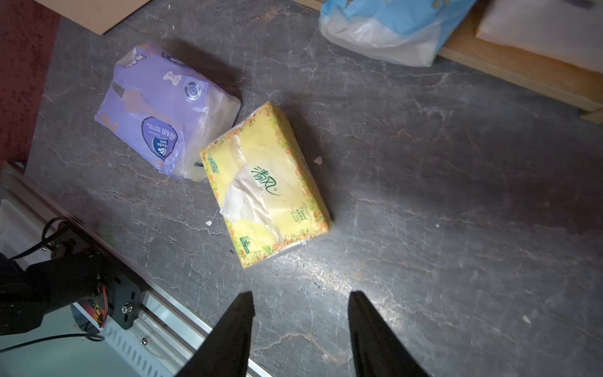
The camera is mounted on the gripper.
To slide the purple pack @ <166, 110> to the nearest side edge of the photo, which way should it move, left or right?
left
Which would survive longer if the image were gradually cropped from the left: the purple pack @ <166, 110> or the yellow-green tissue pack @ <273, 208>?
the yellow-green tissue pack
